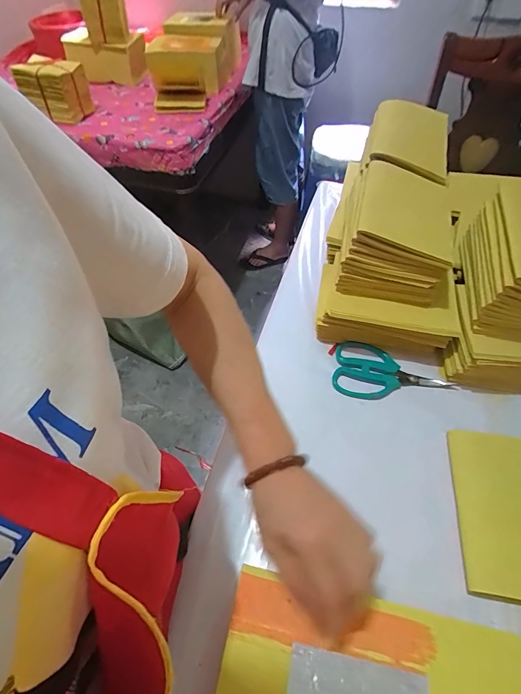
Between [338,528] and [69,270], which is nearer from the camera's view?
[69,270]

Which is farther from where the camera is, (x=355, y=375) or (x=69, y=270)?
(x=355, y=375)

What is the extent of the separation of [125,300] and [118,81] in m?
1.531

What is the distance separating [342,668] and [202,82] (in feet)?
4.789

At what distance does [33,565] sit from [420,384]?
0.449 m

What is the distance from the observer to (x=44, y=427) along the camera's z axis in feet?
0.466

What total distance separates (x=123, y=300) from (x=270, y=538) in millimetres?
202

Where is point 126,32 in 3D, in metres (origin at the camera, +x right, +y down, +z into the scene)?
(-0.457, -1.075, 1.229)

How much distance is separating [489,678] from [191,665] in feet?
0.759

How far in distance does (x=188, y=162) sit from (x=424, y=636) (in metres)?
1.169

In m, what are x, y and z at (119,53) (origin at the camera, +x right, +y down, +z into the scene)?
(-0.509, -1.063, 1.301)

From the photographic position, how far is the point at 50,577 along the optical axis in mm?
136

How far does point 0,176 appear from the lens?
5.66 inches

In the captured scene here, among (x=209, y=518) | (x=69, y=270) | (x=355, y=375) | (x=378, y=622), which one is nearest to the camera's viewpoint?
(x=69, y=270)

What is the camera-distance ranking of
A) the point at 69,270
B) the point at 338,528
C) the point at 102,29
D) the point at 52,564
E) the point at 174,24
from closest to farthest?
the point at 52,564 → the point at 69,270 → the point at 338,528 → the point at 102,29 → the point at 174,24

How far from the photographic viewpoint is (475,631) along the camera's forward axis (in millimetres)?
288

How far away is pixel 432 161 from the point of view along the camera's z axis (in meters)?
0.661

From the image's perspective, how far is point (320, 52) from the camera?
127.1 centimetres

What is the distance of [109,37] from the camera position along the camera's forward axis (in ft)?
3.981

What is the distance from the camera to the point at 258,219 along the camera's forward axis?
2.067m

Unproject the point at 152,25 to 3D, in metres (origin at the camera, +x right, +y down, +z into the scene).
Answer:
(-0.470, -1.399, 1.564)

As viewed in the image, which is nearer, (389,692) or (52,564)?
(52,564)

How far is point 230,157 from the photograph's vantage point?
167.1 cm
